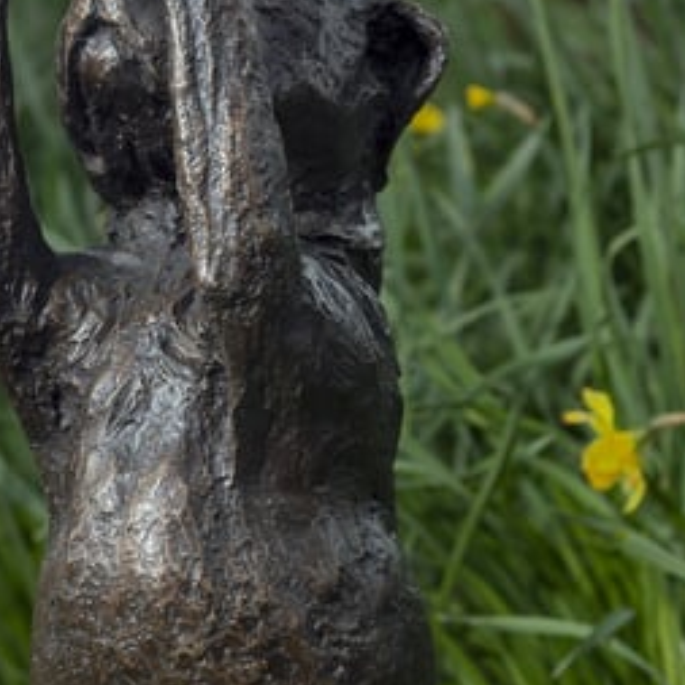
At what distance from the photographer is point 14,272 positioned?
2.46 m

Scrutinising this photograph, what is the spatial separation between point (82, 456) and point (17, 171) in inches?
10.5

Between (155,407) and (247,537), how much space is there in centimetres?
15

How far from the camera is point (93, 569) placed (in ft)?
7.90

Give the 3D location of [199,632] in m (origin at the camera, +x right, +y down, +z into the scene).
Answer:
(-0.13, 0.25, 2.36)

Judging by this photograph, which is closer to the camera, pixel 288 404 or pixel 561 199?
pixel 288 404

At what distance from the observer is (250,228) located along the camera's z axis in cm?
231

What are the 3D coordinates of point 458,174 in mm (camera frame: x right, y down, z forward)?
(176, -254, 4096)

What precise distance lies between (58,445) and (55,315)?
12 centimetres

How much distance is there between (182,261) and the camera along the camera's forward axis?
2503 millimetres

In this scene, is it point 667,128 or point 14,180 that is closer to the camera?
point 14,180

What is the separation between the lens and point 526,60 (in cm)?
461

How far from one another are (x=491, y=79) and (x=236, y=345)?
7.63 ft

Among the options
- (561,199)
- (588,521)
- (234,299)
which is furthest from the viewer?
(561,199)

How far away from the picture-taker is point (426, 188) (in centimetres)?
441

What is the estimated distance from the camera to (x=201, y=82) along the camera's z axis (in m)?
2.32

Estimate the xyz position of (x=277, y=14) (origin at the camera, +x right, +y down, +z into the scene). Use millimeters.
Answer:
(-61, -305, 2526)

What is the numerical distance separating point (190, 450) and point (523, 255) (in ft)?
6.33

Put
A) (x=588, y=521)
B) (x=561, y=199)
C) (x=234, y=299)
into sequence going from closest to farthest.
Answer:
(x=234, y=299) → (x=588, y=521) → (x=561, y=199)

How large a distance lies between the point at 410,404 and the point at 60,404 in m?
1.32

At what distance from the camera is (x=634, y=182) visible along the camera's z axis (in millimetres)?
3813

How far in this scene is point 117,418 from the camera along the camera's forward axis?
8.03 feet
